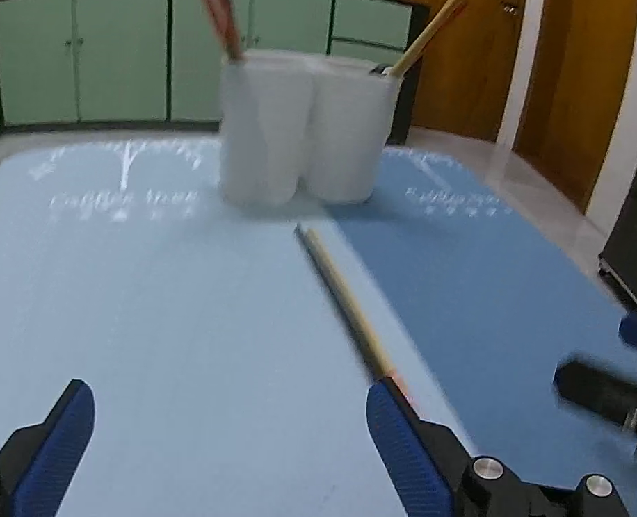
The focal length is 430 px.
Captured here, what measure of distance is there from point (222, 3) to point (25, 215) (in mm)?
229

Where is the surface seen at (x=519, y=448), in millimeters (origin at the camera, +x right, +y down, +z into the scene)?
(115, 99, 198)

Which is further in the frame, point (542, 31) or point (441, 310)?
point (542, 31)

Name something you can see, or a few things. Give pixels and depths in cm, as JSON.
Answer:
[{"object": "white two-cup holder", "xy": [302, 124], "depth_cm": 33.3}, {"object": "light blue mat", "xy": [125, 352], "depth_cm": 20.4}]

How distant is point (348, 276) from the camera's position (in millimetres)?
297

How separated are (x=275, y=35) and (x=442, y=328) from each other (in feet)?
5.972

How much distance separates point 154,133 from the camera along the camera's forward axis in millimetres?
1862

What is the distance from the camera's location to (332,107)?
1.087ft

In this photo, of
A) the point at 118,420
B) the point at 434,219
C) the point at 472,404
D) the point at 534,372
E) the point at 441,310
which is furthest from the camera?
the point at 434,219

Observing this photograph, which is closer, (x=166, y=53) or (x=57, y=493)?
(x=57, y=493)

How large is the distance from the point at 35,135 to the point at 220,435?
219.2 cm

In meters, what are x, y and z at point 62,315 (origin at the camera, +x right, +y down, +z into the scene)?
(-0.147, 0.034, 0.214)

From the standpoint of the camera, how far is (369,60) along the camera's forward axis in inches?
73.20

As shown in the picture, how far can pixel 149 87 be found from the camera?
1.778 m

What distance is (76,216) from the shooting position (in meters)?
0.300

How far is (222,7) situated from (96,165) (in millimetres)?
218

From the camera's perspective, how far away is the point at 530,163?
99.30 inches

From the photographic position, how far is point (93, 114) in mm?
1797
